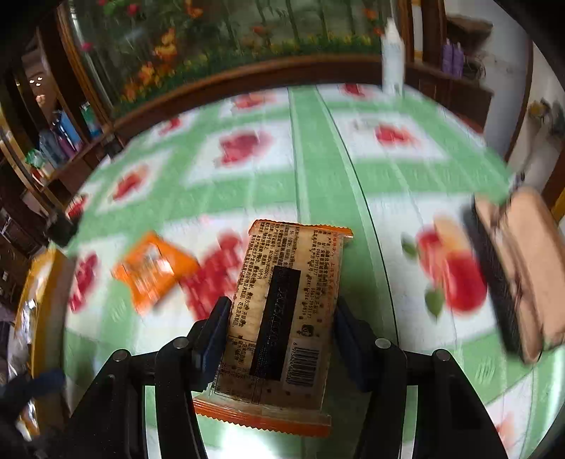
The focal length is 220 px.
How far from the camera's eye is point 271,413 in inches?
3.14

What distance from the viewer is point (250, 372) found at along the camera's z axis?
0.091 metres

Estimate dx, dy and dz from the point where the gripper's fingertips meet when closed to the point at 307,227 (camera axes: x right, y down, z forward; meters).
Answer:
(0.016, -0.046, 0.002)

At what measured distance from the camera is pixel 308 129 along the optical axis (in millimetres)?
272

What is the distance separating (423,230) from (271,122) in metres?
0.270

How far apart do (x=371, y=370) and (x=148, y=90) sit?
141.6 cm

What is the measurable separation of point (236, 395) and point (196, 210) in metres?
0.183

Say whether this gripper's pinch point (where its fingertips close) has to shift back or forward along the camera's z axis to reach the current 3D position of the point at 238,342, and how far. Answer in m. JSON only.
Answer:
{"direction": "back", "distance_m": 0.031}

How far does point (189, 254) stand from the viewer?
18.4 cm

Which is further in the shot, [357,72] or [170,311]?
[357,72]

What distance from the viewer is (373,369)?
0.064 meters

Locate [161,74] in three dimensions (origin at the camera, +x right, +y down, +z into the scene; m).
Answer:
(-0.640, -0.919, 0.774)

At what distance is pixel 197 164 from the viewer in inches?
10.70

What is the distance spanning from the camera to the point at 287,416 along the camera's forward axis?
78mm

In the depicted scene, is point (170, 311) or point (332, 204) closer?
point (170, 311)

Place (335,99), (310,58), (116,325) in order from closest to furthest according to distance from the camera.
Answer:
1. (116,325)
2. (335,99)
3. (310,58)

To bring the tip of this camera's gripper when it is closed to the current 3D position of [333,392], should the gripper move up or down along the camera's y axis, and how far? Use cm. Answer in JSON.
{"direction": "down", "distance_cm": 5.5}

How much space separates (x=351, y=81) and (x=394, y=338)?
3.904 feet

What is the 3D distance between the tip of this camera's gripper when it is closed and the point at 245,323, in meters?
0.032

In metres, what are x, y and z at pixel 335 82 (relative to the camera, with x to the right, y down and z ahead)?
(0.290, -0.826, 0.855)

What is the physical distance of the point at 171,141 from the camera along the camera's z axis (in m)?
0.351

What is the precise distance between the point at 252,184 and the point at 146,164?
252 mm

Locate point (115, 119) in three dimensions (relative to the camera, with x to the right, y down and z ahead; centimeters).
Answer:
(-104.9, -79.3, 91.3)

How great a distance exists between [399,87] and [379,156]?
0.847 ft

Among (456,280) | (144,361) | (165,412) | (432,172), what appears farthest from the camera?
(432,172)

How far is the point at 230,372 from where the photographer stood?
91 millimetres
